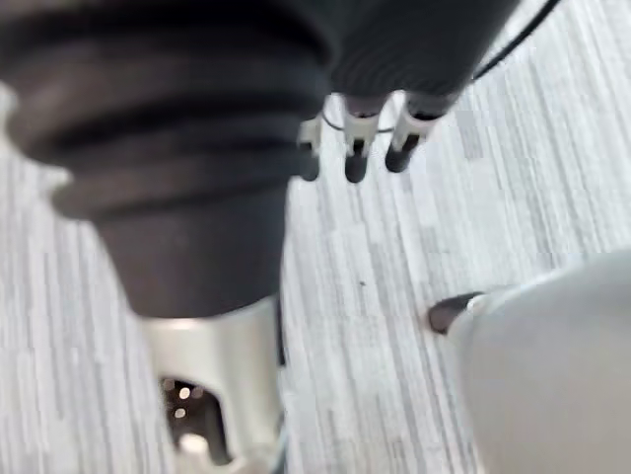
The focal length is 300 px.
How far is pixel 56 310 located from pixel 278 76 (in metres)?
1.31

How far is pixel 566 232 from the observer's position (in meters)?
0.50

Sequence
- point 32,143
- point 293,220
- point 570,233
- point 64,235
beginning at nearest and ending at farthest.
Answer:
1. point 32,143
2. point 570,233
3. point 293,220
4. point 64,235

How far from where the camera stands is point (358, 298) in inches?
24.07

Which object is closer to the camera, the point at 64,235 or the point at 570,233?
the point at 570,233

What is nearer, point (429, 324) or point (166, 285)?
point (166, 285)

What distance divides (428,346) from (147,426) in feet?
2.49

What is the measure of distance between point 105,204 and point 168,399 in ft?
0.10

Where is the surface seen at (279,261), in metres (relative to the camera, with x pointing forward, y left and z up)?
(0.057, 0.005, -0.003)

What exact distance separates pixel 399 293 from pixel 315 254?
0.643ft

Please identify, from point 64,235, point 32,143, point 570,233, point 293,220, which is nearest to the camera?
point 32,143

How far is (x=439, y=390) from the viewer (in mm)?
541

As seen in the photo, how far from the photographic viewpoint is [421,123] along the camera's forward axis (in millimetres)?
136

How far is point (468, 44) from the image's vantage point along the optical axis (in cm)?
6.2

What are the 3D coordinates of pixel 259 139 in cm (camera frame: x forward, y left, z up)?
(4.6, 0.7, 1.7)

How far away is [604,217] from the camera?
481mm

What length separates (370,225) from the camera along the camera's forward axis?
0.62 metres

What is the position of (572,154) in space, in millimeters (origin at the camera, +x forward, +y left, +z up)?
(505, -454, 160)

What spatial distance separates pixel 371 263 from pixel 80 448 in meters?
1.06

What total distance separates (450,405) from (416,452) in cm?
11.0

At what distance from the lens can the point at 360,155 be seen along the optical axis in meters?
0.18

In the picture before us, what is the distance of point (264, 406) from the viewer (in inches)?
2.05

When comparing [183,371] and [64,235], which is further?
[64,235]
